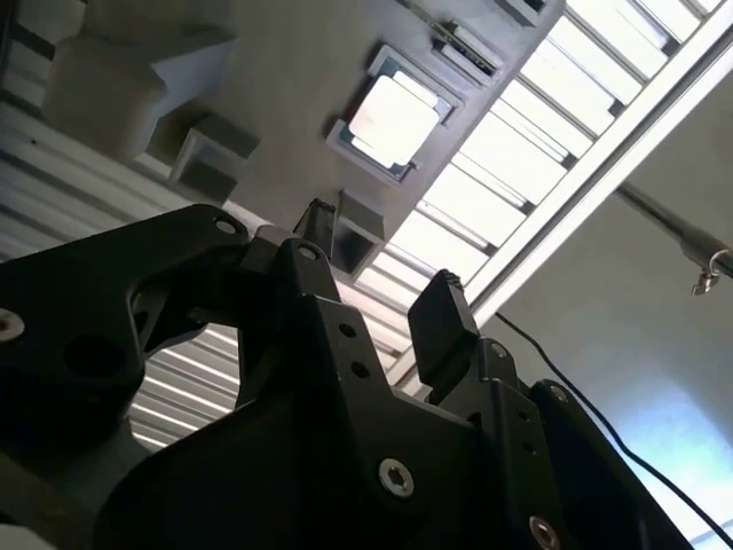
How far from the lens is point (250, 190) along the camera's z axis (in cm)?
29.9

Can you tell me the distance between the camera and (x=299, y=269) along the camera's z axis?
102 millimetres

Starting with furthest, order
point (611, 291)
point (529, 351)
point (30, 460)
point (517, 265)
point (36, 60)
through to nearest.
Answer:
1. point (529, 351)
2. point (611, 291)
3. point (517, 265)
4. point (36, 60)
5. point (30, 460)

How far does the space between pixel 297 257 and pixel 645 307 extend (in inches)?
62.24

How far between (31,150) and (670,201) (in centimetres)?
141.2

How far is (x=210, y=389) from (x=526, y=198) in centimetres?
30.8

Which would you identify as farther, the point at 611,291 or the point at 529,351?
the point at 529,351

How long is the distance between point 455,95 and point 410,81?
0.030 m

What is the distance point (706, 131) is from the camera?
113.0 centimetres

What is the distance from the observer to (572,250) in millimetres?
1296

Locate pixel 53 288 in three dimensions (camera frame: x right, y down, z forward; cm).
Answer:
(-4.8, 0.2, 6.8)

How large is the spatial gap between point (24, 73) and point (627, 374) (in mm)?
1765

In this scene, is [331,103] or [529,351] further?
[529,351]

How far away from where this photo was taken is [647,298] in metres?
1.388

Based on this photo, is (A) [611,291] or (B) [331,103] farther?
(A) [611,291]

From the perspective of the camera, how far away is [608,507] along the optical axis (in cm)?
8.8

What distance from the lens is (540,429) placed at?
0.297 ft

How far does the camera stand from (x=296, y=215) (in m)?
0.309

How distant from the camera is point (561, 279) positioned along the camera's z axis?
4.415ft

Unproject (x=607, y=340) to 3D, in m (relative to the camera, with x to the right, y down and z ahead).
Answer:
(0.793, 0.219, 1.475)

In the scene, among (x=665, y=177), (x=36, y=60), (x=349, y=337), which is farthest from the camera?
(x=665, y=177)

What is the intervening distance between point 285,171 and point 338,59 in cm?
7.5

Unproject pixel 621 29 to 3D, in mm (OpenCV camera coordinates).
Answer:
(148, -141, 259)
